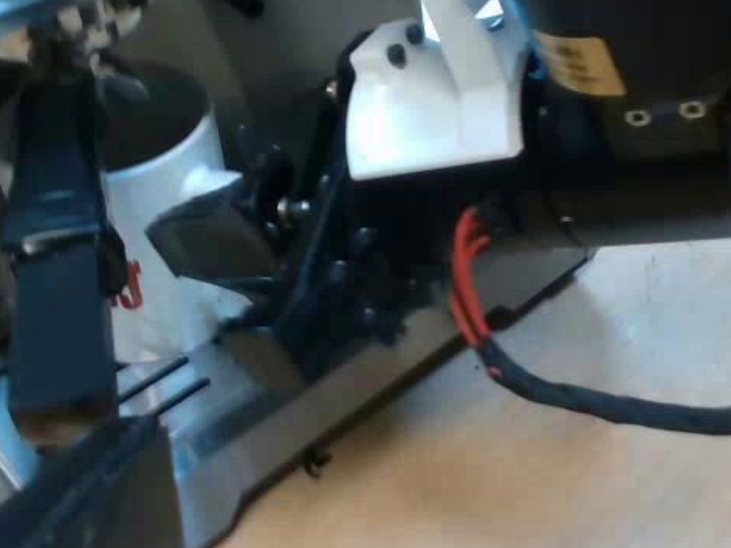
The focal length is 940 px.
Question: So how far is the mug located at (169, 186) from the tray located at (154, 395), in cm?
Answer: 8.9

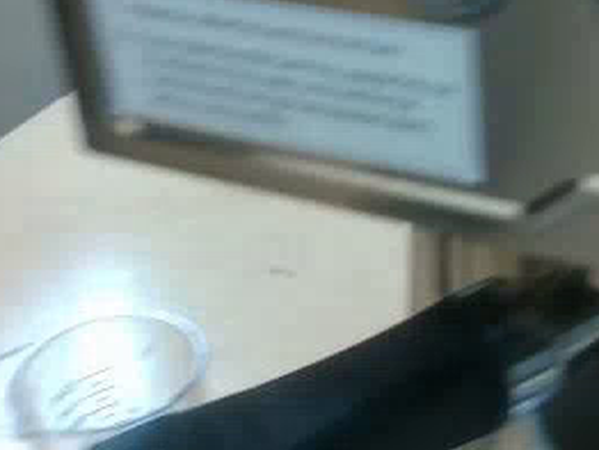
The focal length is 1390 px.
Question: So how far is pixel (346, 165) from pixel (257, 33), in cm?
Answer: 2.5

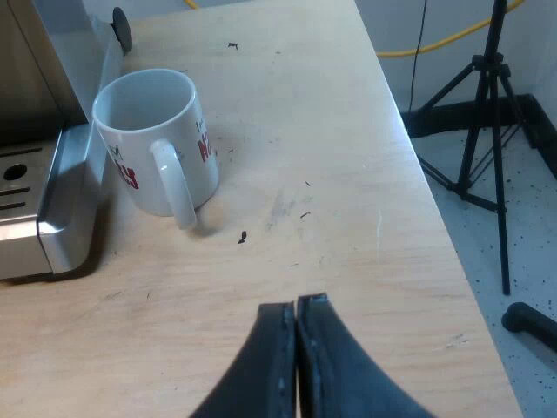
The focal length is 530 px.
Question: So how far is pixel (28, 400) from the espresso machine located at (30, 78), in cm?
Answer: 25.1

